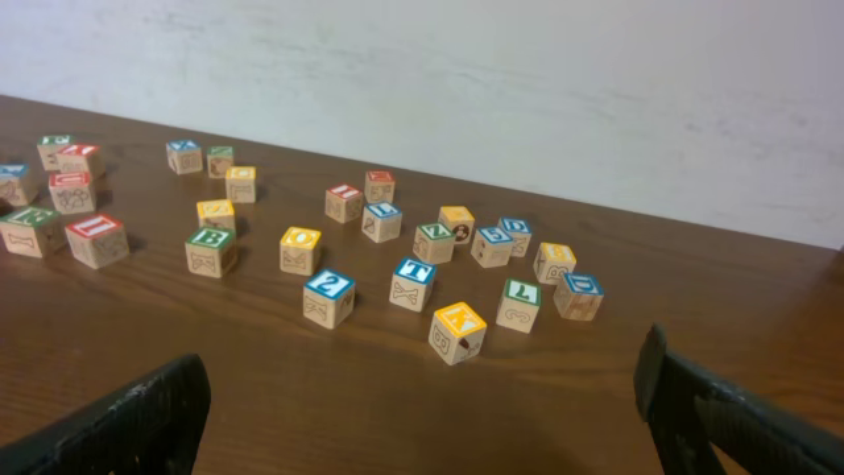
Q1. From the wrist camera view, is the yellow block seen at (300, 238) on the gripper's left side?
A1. yep

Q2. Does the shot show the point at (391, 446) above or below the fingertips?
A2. below

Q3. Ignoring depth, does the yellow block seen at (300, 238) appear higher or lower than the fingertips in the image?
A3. higher

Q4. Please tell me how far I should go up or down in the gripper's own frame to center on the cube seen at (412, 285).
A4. down by 111 millimeters

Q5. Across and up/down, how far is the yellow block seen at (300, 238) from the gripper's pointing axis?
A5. left by 106 millimeters / down by 87 millimeters

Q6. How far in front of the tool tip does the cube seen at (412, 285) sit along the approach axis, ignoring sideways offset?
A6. 230 millimeters

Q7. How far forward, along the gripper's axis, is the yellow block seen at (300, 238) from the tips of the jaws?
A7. 269 millimeters

